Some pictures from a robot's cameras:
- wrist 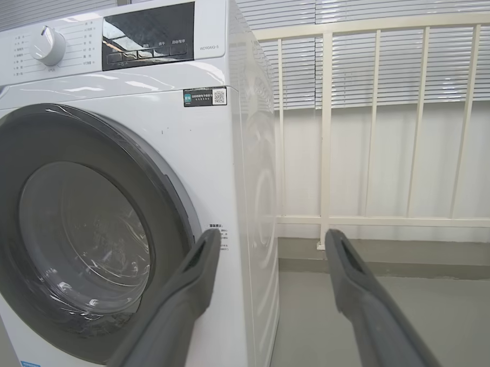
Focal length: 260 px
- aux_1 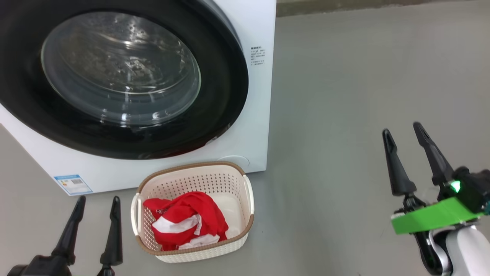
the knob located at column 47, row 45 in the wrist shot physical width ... 5cm
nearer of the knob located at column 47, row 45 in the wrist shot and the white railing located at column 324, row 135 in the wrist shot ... the knob
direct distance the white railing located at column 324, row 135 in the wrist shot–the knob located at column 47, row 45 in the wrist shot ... 106cm
